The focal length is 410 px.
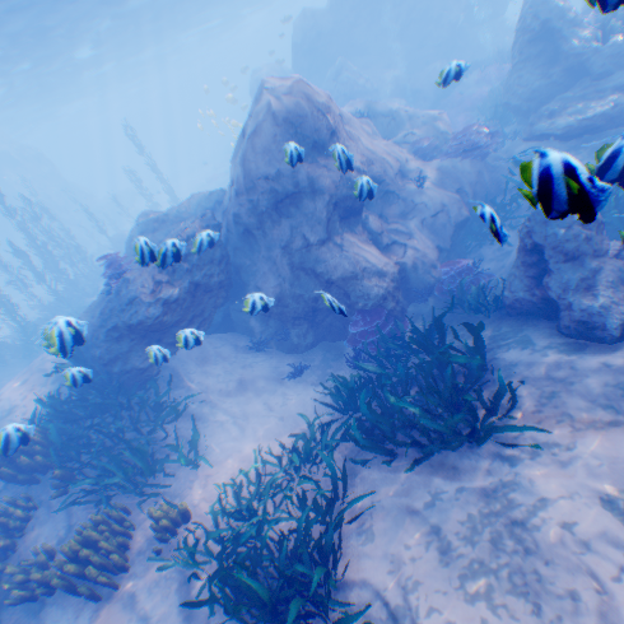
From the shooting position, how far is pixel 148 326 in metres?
9.00

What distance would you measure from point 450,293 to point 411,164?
17.6 ft

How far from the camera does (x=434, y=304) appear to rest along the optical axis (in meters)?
10.3

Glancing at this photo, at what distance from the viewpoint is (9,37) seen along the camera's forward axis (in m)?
23.6

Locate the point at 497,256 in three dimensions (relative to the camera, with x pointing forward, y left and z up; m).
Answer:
(11.55, -5.39, 1.58)

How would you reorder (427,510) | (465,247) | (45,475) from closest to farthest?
(427,510), (45,475), (465,247)

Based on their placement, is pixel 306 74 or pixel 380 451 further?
pixel 306 74

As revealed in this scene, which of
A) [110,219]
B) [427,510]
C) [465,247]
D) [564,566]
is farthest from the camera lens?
[110,219]

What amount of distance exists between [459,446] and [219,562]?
395 centimetres

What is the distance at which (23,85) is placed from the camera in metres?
33.8

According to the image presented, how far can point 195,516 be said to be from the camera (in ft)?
24.8

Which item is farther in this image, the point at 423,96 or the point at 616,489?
the point at 423,96

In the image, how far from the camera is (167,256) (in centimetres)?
700

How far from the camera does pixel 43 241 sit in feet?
83.9

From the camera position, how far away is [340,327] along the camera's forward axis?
1098 cm

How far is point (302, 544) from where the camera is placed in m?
5.79

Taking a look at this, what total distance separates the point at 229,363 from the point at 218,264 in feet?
8.67

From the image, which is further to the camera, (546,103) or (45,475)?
(546,103)

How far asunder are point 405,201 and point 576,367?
278 inches

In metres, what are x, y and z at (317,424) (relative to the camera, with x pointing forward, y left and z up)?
(8.67, -0.15, -2.45)

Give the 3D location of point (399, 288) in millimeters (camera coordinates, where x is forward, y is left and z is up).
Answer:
(9845, -2153, 555)

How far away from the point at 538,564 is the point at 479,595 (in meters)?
0.73

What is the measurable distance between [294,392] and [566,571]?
21.9 ft
